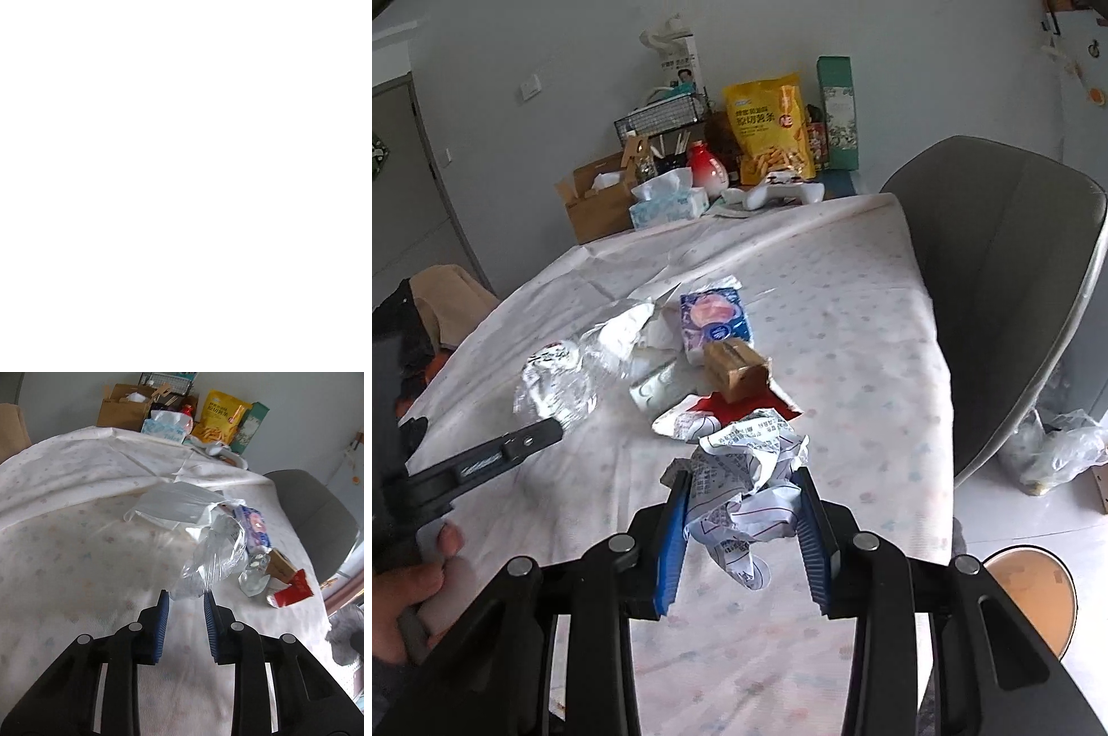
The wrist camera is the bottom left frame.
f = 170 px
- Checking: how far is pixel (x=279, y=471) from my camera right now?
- 56.0 cm
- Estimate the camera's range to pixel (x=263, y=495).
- 43.7 cm
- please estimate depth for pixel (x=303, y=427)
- 63.8 cm
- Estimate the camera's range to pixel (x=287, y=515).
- 55.2 cm
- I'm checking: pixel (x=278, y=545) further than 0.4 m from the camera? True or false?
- False
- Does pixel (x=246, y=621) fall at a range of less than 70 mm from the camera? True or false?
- False
